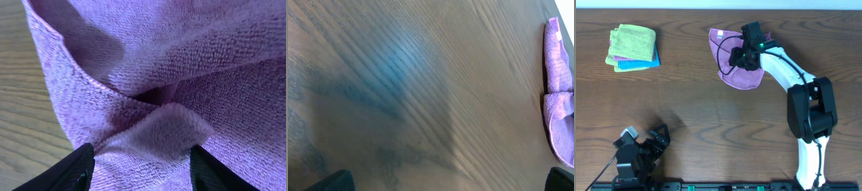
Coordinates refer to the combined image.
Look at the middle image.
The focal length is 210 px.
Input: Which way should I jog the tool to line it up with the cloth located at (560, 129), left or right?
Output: right
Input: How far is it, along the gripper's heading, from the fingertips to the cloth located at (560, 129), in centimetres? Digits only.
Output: 27.7
